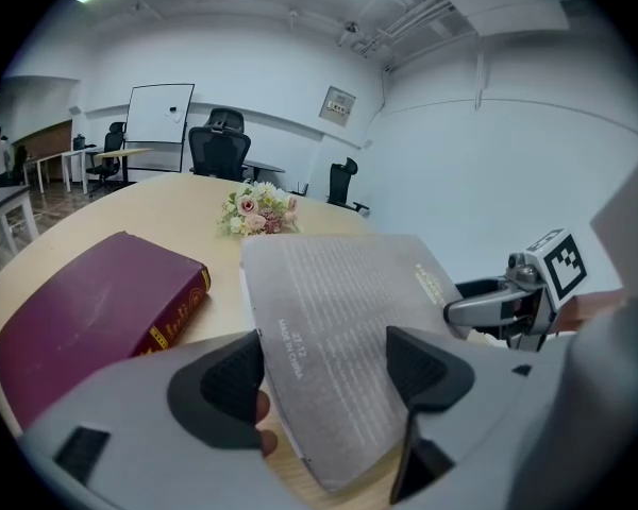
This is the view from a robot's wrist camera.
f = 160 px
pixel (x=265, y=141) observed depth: 2.12 metres
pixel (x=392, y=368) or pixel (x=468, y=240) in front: Pixel (x=392, y=368)
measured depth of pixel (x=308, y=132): 2.16 metres
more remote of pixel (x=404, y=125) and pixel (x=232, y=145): Pixel (x=404, y=125)
